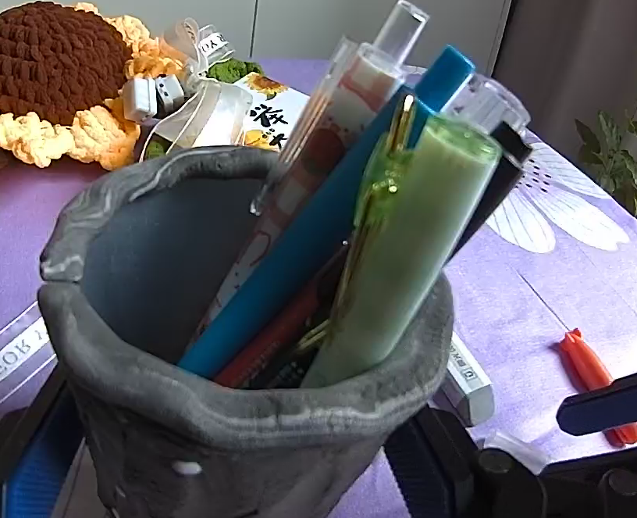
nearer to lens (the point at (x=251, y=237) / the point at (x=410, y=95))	The point at (x=410, y=95).
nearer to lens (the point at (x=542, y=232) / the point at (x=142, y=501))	The point at (x=142, y=501).
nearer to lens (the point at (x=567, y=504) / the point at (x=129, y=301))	The point at (x=567, y=504).
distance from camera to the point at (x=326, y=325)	8.3 centimeters.
